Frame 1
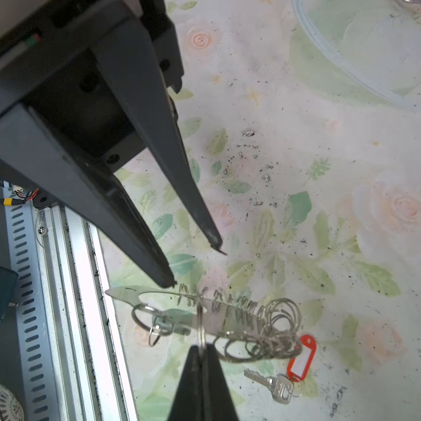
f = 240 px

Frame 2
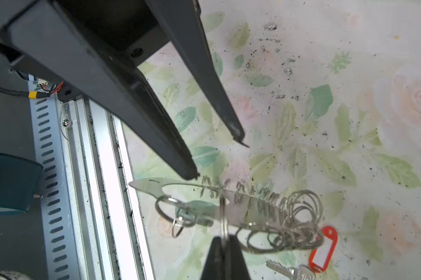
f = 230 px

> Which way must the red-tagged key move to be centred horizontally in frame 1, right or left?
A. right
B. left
B
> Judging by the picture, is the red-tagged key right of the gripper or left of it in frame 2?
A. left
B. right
B
